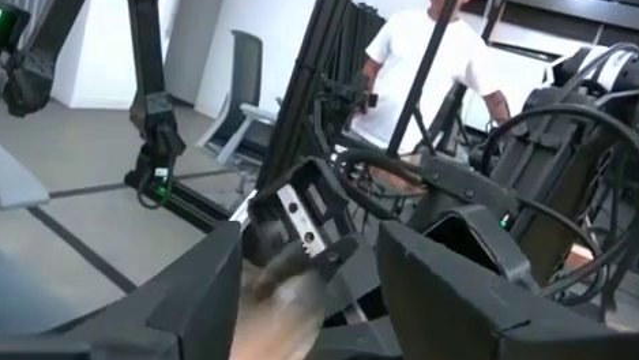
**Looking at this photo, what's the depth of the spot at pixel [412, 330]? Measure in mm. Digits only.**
89

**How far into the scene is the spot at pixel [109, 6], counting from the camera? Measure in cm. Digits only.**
357.9

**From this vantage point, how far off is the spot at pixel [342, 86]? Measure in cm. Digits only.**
179.8

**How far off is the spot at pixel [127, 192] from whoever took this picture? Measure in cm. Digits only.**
267.5

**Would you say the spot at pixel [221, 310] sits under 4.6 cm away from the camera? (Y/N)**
N.

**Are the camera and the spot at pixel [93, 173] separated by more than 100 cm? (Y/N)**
Y.

